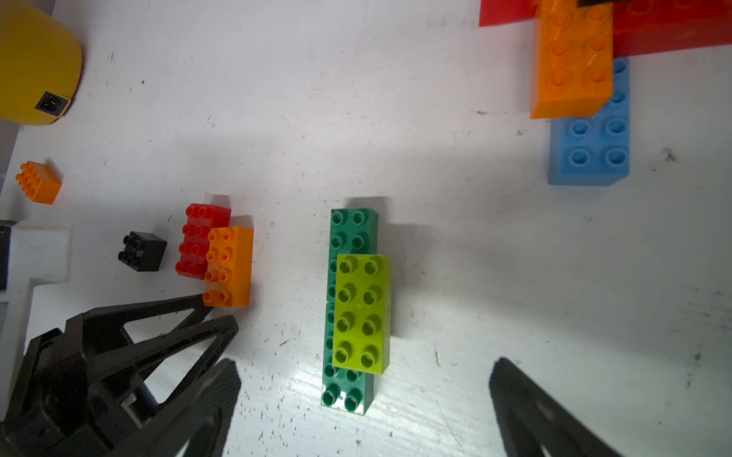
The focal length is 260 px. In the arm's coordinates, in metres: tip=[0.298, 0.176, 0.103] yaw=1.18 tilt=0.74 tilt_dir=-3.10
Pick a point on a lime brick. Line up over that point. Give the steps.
Lime brick: at (361, 313)
Going straight down, the gripper lands at: (412, 329)
Offset right in the image ≈ -0.023 m
Offset up in the image ≈ 0.013 m
Image right, in the arm's axes = (cos(yaw), sin(yaw)) = (cos(1.18), sin(1.18)) = (0.381, 0.925)
Image up, in the arm's axes = (-sin(yaw), cos(yaw)) = (-0.925, 0.381)
Move = offset right · image right + offset up · image up = -0.023 · (0.381, 0.925) + 0.013 · (-0.925, 0.381) = (-0.021, -0.016) m
Target = tip + move = (0.298, 0.176) + (-0.021, -0.016) = (0.277, 0.160) m
Distance to move = √((-0.021)² + (-0.016)²) = 0.026 m
Lined up to begin with (within 0.02 m)? 0.026 ≥ 0.02, so no
